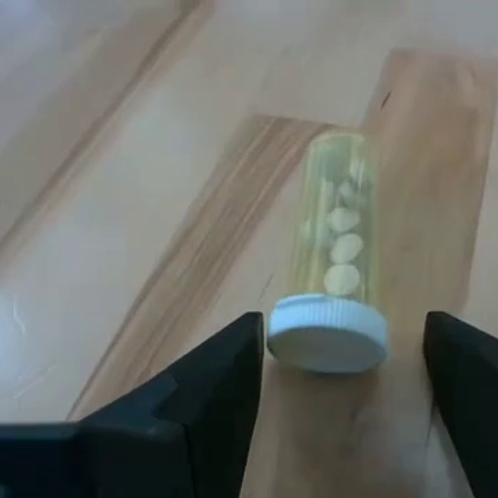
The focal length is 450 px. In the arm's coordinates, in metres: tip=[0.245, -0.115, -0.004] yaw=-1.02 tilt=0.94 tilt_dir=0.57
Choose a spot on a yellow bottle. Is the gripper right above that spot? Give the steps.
Yellow bottle: at (327, 325)
Spot straight below the gripper: (346, 331)
Gap right in the picture ≈ -0.006 m
Gap up in the picture ≈ -0.007 m
Picture right, in the arm's axes = (cos(yaw), sin(yaw)) = (cos(-1.02), sin(-1.02)) = (0.523, -0.852)
Picture up, in the arm's axes = (-sin(yaw), cos(yaw)) = (0.852, 0.523)
Move = gap right × picture right + gap up × picture up = -0.006 × (0.523, -0.852) + (-0.007) × (0.852, 0.523) = (-0.009, 0.001) m
New position = tip + move = (0.245, -0.115) + (-0.009, 0.001) = (0.236, -0.114) m
Distance to move = √((-0.009)² + 0.001²) = 0.009 m
Lined up (within 0.02 m)? 0.009 < 0.02, so yes
